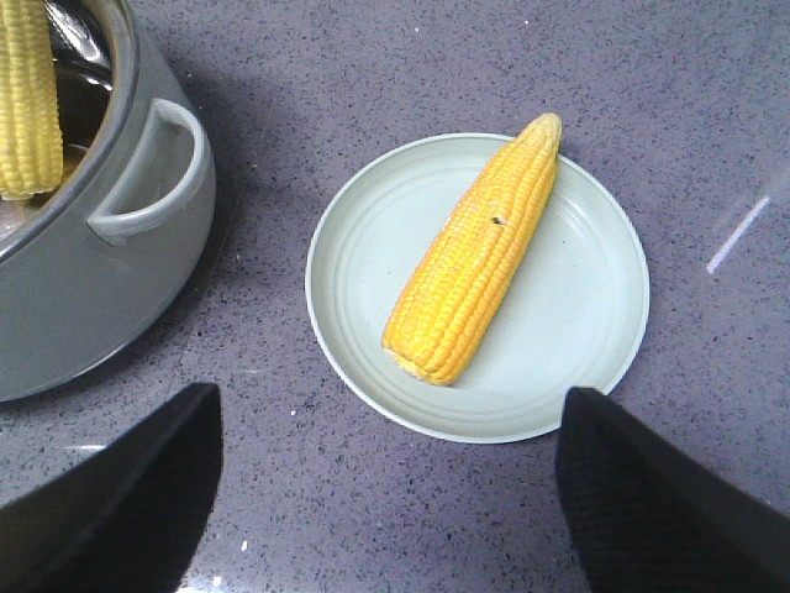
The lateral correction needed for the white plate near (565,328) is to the right.
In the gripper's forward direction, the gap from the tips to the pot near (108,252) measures 173 mm.
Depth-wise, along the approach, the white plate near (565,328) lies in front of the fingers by 220 mm.
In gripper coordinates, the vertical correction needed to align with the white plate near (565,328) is 84 mm down.
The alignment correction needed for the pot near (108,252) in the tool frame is 132 mm left and 21 mm down.
